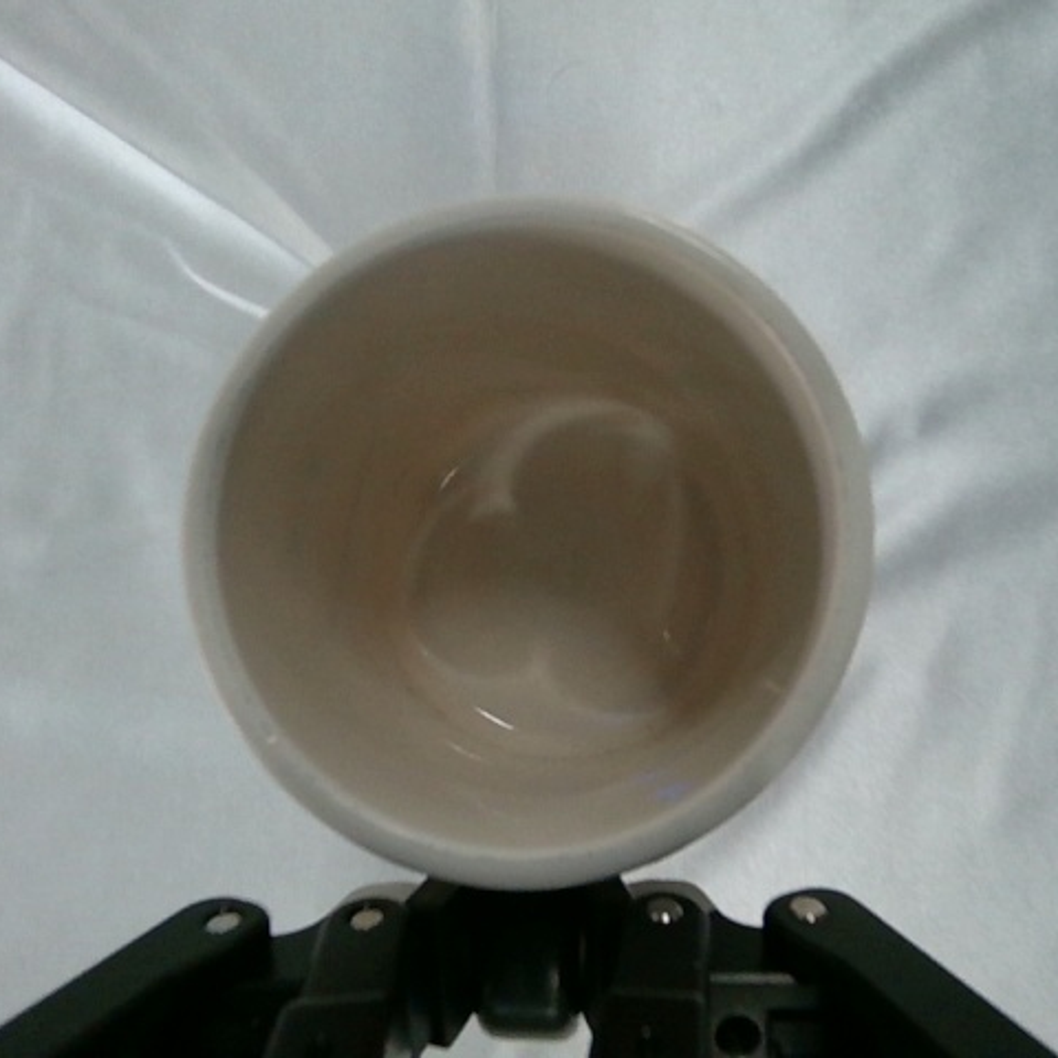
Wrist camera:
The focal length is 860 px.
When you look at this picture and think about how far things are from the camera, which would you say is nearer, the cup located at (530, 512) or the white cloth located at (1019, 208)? cup
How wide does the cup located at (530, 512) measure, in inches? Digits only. 4.0
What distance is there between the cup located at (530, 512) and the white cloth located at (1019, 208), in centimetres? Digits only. 22.2
